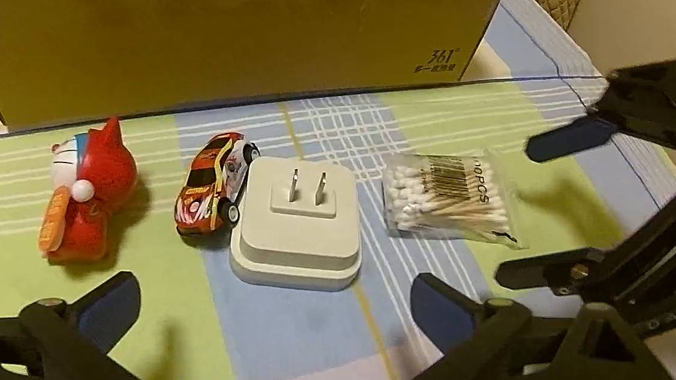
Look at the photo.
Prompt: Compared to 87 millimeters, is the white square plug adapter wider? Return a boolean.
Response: false

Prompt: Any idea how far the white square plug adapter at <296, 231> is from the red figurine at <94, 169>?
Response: 98 millimeters

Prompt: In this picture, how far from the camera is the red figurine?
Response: 194 millimeters

